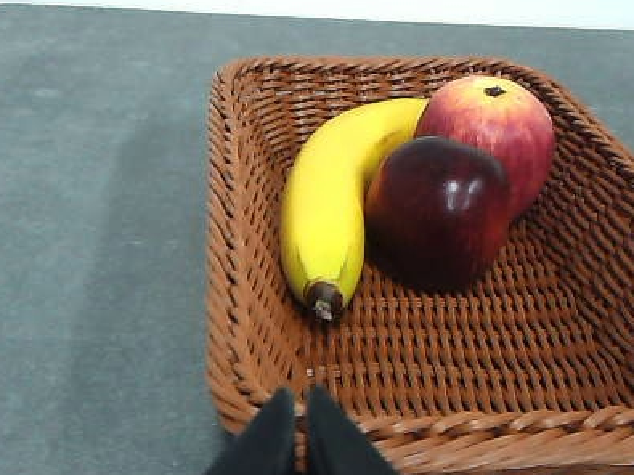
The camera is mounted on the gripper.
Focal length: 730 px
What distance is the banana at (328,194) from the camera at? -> 31.9 cm
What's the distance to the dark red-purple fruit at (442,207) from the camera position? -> 29.9 cm
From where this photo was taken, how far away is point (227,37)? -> 63.9 cm
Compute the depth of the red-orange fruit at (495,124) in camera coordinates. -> 33.9 cm
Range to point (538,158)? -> 34.5 cm
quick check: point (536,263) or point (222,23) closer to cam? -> Point (536,263)
